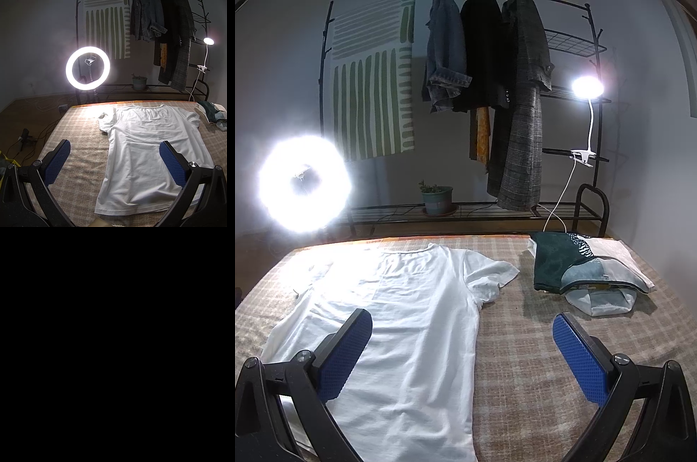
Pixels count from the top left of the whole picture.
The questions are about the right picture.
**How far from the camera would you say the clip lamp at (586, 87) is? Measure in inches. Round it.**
Roughly 24in.

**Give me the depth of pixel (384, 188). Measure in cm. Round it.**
Maybe 159cm.

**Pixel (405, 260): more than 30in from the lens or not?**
no

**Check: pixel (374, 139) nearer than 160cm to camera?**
yes

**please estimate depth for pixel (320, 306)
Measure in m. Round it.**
It's 0.36m away.

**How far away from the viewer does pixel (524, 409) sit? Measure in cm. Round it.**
I'd say 19cm.

